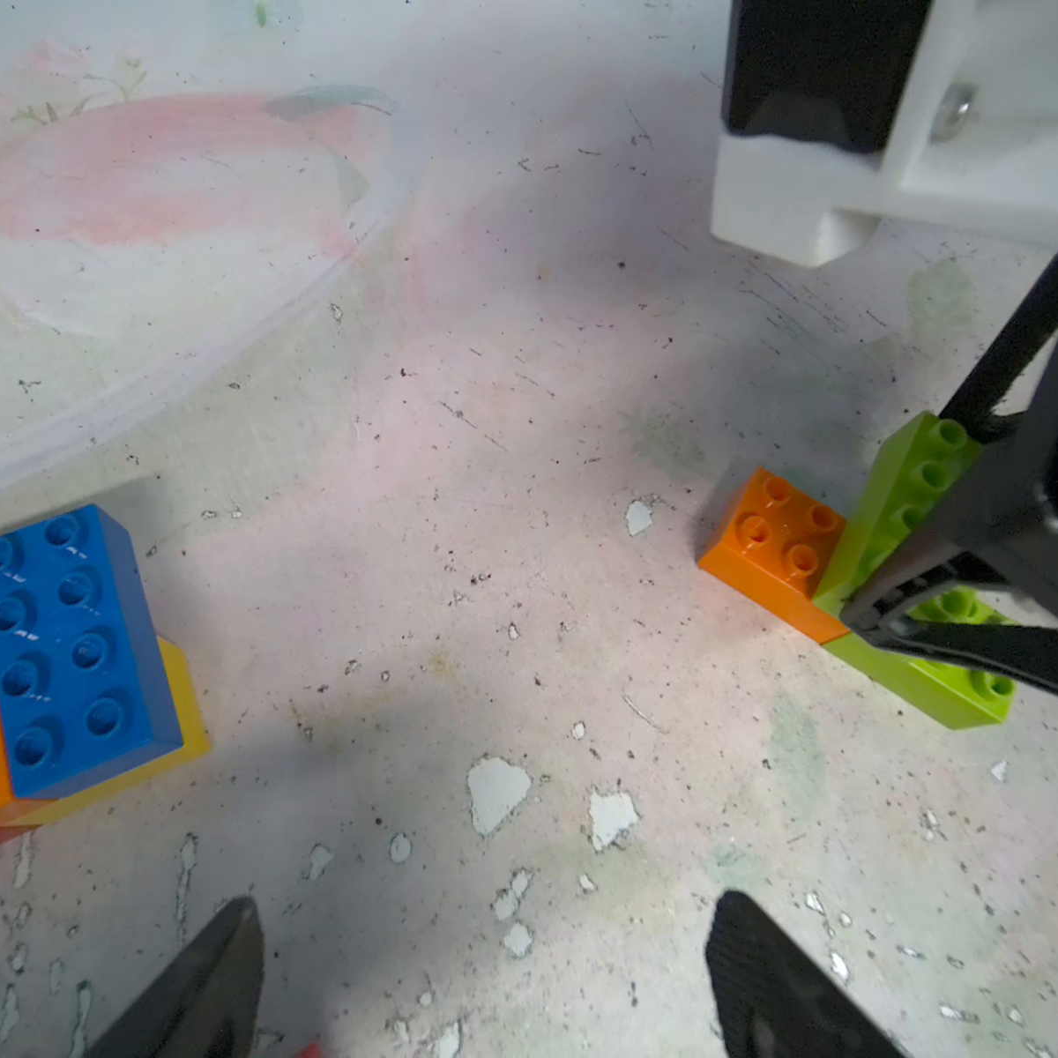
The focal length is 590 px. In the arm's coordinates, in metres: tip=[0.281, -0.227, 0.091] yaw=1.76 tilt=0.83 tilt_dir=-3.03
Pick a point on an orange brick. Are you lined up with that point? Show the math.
Orange brick: at (779, 534)
Going straight down, the gripper lands at: (463, 857)
Gap right in the picture ~ 0.098 m
Gap up in the picture ~ 0.087 m
Picture right, in the arm's axes = (cos(yaw), sin(yaw)) = (cos(1.76), sin(1.76)) = (-0.188, 0.982)
Picture up, in the arm's axes = (-sin(yaw), cos(yaw)) = (-0.982, -0.188)
Move = gap right * picture right + gap up * picture up = 0.098 * (-0.188, 0.982) + 0.087 * (-0.982, -0.188) = (-0.104, 0.080) m
New position = tip + move = (0.281, -0.227) + (-0.104, 0.080) = (0.177, -0.147) m
Distance to move = sqrt((-0.104)**2 + 0.080**2) = 0.131 m
Lined up (within 0.02 m)? 0.131 >= 0.02, so no
